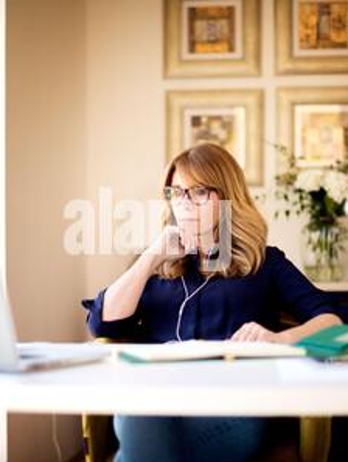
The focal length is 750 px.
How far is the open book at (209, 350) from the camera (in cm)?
124.1
